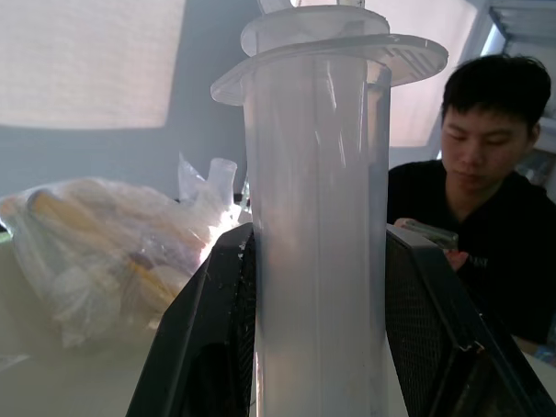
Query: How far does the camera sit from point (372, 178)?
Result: 8.6 centimetres
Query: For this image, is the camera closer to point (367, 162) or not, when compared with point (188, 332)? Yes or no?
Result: no
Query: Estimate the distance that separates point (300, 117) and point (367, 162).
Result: 1.9 centimetres
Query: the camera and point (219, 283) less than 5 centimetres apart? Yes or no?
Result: no
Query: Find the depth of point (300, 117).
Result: 8.1 centimetres
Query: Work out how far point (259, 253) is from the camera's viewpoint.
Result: 9.3 centimetres
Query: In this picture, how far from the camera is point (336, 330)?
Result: 8.6 centimetres
